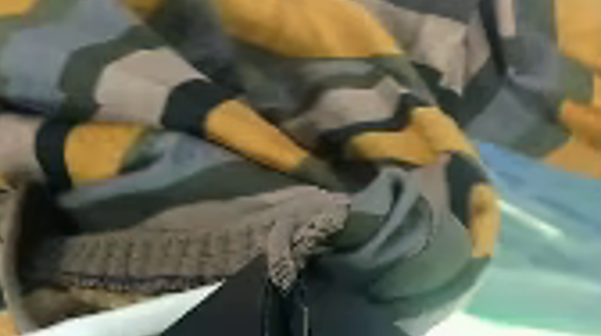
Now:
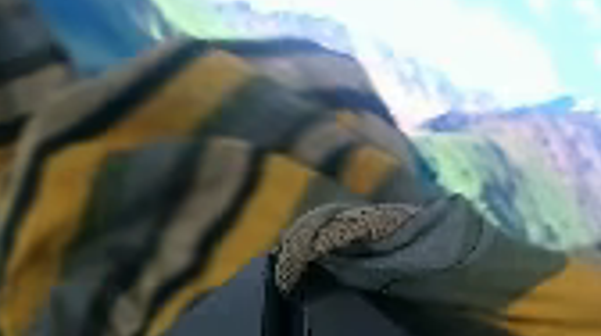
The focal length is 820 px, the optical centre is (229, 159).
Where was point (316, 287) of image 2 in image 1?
on the gripper
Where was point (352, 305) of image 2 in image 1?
on the gripper
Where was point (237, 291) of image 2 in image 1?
on the gripper
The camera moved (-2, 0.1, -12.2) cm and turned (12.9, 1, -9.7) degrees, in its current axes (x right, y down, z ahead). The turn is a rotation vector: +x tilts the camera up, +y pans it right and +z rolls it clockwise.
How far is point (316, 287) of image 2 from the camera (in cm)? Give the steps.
Match in image 1: it moves with the camera, so can't triangulate
Depth ≈ 14.6 cm
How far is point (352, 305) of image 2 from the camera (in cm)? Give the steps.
Match in image 1: it moves with the camera, so can't triangulate
Depth ≈ 13.6 cm
